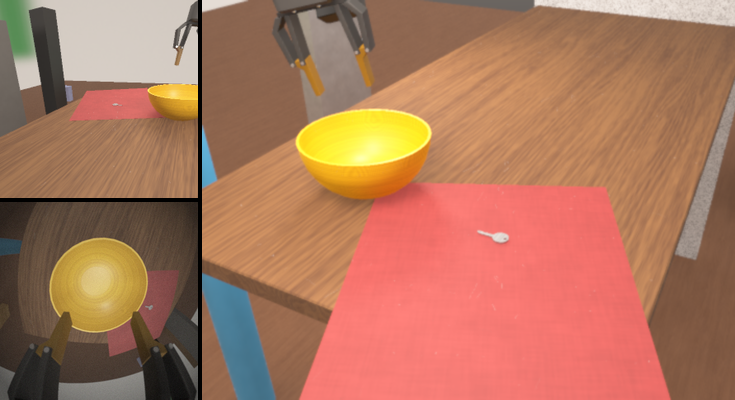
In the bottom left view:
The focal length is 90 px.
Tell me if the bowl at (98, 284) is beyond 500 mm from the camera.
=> No
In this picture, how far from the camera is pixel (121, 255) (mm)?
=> Maybe 175 mm.
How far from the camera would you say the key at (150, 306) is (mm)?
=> Its depth is about 319 mm.
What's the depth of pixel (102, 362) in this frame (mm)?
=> 2097 mm or so.
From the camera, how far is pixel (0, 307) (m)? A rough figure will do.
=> Approximately 0.80 m.
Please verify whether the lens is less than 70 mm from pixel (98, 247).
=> No
